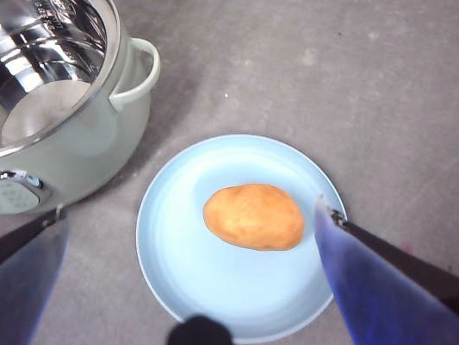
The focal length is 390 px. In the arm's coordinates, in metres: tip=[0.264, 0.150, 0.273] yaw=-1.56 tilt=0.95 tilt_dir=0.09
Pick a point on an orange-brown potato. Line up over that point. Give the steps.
Orange-brown potato: pixel (252, 216)
Where the gripper would land: (218, 326)
Error right in the picture ≈ 0.034 m
Error up in the picture ≈ 0.078 m
Picture right, in the arm's axes = (cos(yaw), sin(yaw)) = (cos(-1.56), sin(-1.56)) = (0.011, -1.000)
Picture up, in the arm's axes = (-sin(yaw), cos(yaw)) = (1.000, 0.011)
Move = error right × picture right + error up × picture up = 0.034 × (0.011, -1.000) + 0.078 × (1.000, 0.011) = (0.078, -0.033) m
New position = tip + move = (0.264, 0.150) + (0.078, -0.033) = (0.342, 0.117) m
Distance to move = √(0.078² + (-0.033)²) = 0.085 m
Lined up already (within 0.02 m)? 0.085 ≥ 0.02, so no
